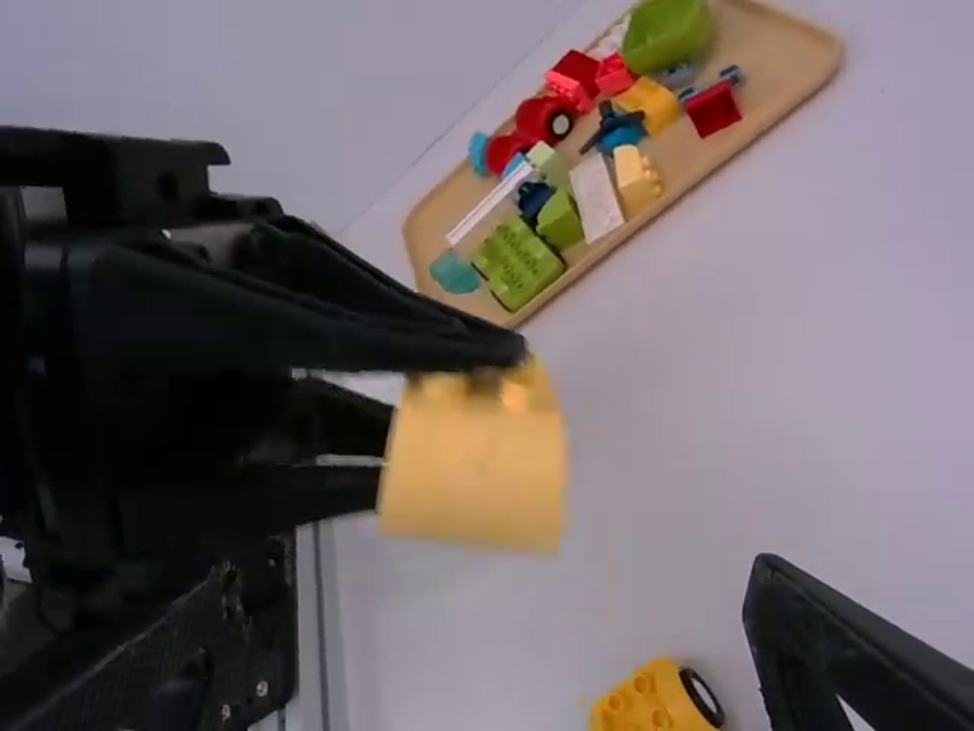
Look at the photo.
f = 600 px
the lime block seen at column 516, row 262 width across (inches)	2.3
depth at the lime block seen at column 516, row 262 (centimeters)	49.5
